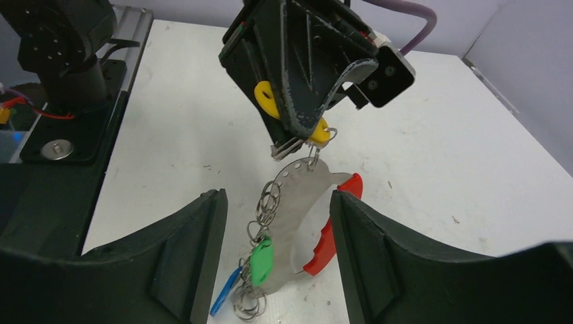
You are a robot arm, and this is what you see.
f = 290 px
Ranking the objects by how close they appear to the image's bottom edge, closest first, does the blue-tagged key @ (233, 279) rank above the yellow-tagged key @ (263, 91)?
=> yes
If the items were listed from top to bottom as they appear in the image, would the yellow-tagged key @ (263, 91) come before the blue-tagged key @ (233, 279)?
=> yes
